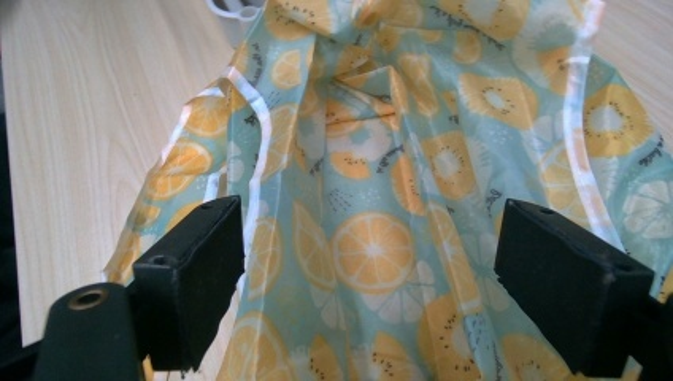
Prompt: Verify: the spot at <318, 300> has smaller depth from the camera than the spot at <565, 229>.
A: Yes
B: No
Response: B

